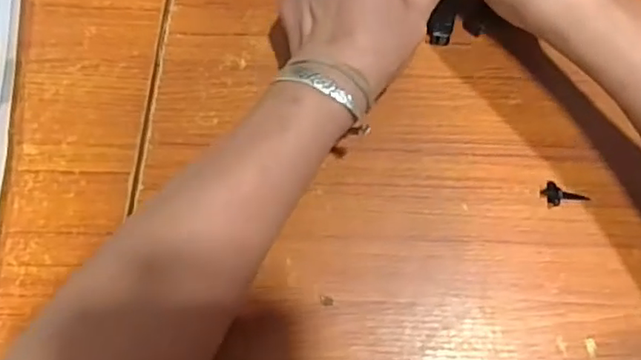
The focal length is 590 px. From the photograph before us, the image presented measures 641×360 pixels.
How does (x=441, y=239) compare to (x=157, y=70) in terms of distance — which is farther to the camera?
(x=157, y=70)

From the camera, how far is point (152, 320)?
0.842 feet

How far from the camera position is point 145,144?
0.39 meters

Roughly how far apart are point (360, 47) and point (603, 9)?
5.05 inches

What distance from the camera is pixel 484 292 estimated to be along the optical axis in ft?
1.17

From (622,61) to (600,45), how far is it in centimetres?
1.4

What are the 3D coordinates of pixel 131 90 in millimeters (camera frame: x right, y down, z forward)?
(-125, -61, 401)

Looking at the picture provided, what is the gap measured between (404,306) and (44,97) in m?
0.27

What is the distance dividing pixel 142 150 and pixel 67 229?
0.207 feet

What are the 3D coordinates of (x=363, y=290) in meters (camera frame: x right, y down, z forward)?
(0.027, 0.066, 0.360)

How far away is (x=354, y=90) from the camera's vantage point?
12.49 inches

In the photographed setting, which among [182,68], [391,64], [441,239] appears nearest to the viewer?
[391,64]

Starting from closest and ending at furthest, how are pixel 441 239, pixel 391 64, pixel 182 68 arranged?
pixel 391 64 < pixel 441 239 < pixel 182 68

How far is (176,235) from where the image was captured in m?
0.27

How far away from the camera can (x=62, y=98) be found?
402 mm

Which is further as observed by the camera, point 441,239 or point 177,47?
point 177,47

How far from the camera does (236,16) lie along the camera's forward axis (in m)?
0.41

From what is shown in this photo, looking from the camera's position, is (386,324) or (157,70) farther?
(157,70)

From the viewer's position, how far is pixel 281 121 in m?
0.30

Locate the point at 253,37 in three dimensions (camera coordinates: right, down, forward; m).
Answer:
(-0.046, -0.100, 0.408)

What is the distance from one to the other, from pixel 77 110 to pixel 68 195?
5.8cm

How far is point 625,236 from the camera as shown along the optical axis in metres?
0.36
